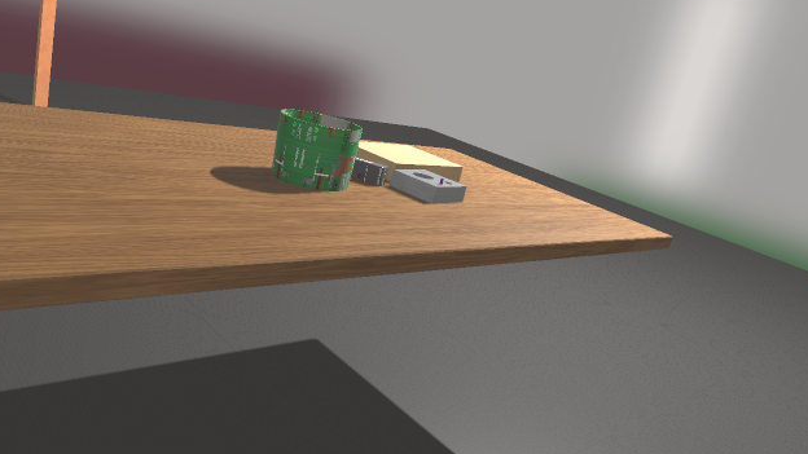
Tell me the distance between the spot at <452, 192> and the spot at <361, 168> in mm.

roughly 170 millimetres

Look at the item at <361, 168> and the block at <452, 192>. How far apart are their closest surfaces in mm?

roughly 11 millimetres

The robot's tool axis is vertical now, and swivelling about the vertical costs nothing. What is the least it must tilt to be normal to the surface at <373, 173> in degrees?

roughly 89°

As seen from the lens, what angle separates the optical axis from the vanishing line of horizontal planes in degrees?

roughly 15°

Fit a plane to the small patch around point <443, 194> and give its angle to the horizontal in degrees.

roughly 90°

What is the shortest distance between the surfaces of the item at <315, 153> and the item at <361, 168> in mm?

roughly 37 millimetres

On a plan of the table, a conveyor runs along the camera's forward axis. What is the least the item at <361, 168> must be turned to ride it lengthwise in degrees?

roughly 77°

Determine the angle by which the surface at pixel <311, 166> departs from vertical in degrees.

roughly 2°

